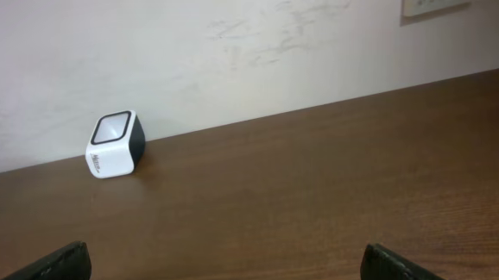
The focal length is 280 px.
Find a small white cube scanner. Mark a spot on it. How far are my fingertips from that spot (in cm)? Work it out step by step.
Where the fingertips would meet: at (223, 256), depth ~ 9.5 cm
Small white cube scanner: at (115, 151), depth ~ 51.1 cm
Ahead = object depth - fingertip depth = 51.1 - 9.5 = 41.6 cm
Right of the fingertips ~ -20.0 cm
Down from the fingertips ~ -4.0 cm
Straight-line distance = sqrt(ahead**2 + right**2 + down**2) = sqrt(41.6**2 + (-20.0)**2 + (-4.0)**2) = 46.3 cm
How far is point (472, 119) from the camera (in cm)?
42.8
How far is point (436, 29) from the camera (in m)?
0.53
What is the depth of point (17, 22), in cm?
53.4
